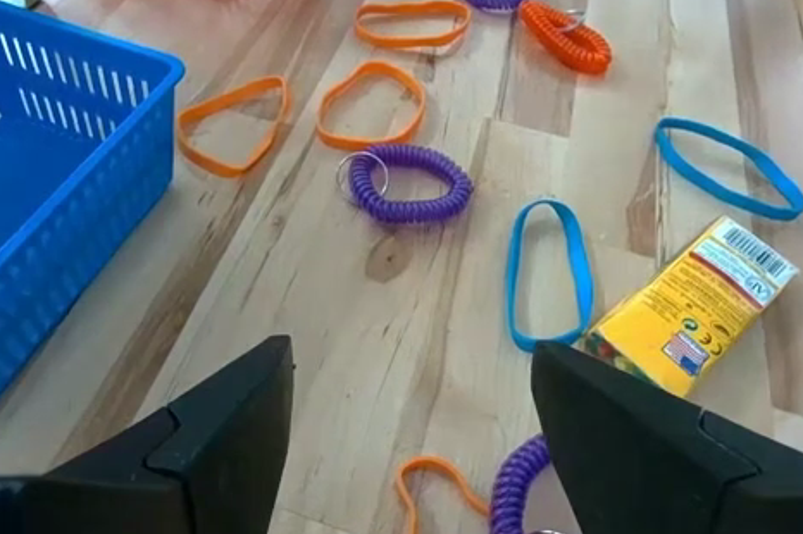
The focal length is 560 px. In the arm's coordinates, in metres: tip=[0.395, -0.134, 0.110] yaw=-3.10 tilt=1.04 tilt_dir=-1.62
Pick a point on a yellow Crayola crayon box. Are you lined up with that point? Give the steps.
Yellow Crayola crayon box: at (676, 324)
Going straight down, the gripper lands at: (350, 506)
Offset right in the image: about 0.119 m
Offset up in the image: about 0.061 m
Image right, in the arm's axes = (cos(yaw), sin(yaw)) = (cos(-3.10), sin(-3.10)) = (-0.999, -0.042)
Image up, in the arm's axes = (-sin(yaw), cos(yaw)) = (0.042, -0.999)
Move = offset right * image right + offset up * image up = 0.119 * (-0.999, -0.042) + 0.061 * (0.042, -0.999) = (-0.116, -0.066) m
Target = tip + move = (0.395, -0.134) + (-0.116, -0.066) = (0.279, -0.200) m
Distance to move = sqrt((-0.116)^2 + (-0.066)^2) = 0.133 m
Lined up (within 0.02 m)? 0.133 >= 0.02, so no
